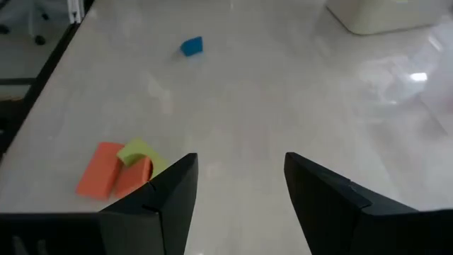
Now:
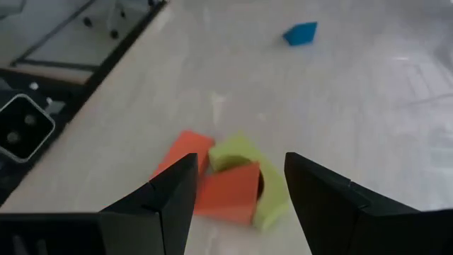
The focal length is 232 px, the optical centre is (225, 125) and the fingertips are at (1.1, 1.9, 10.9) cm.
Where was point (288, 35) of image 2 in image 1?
[183, 48]
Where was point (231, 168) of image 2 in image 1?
[134, 163]
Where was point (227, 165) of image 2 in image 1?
[133, 161]
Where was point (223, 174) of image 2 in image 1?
[130, 168]
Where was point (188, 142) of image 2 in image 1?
[106, 150]
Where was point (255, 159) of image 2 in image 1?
[149, 154]
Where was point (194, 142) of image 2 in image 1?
[110, 149]
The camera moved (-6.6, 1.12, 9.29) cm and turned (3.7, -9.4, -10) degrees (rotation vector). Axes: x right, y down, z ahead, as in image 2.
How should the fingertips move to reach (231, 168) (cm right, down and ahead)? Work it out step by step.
In image 1: (134, 163)
Lens distortion: small
With the camera's turn undone = (134, 163) rotated by (-3.7, 9.4, 10) degrees = (169, 164)
Shift in x = 169 - 231 = -62 px
Pixels from centre = 169 - 225 = -56 px
Depth = (focal length * move right - pixels from centre * move ahead) / shift = (232 * (-6.6) - (-56) * 9.29) / (-62) = (-1531.2 - (-520.24)) / (-62) = -1010.96 / (-62) = 16.3 cm
Right of the camera = (x - centre x) * depth / focal length = (231 - 225) * 16.3 / 232 = 0.4 cm
Down from the camera = (y - centre y) * depth / focal length = (168 - 125) * 16.3 / 232 = 3.0 cm
Offset = (right, down, depth) - fingertips = (0.4, 3.0, 16.3) - (1.1, 1.9, 10.9) = (-0.7, 1.1, 5.4) cm
Would the fingertips close on that exact spot? no
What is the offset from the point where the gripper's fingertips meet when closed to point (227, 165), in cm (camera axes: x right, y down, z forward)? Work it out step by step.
In image 1: (133, 161)
Lens distortion: small
With the camera's turn undone = (133, 161) rotated by (-3.7, 9.4, 10) degrees = (168, 162)
Shift in x = 168 - 227 = -59 px
Pixels from centre = 168 - 225 = -57 px
Depth = (focal length * move right - pixels from centre * move ahead) / shift = (232 * (-6.6) - (-57) * 9.29) / (-59) = (-1531.2 - (-529.53)) / (-59) = -1001.67 / (-59) = 17.0 cm
Right of the camera = (x - centre x) * depth / focal length = (227 - 225) * 17.0 / 232 = 0.1 cm
Down from the camera = (y - centre y) * depth / focal length = (165 - 125) * 17.0 / 232 = 2.9 cm
Offset = (right, down, depth) - fingertips = (0.1, 2.9, 17.0) - (1.1, 1.9, 10.9) = (-1.0, 1.0, 6.1) cm
Would the fingertips close on that exact spot? no
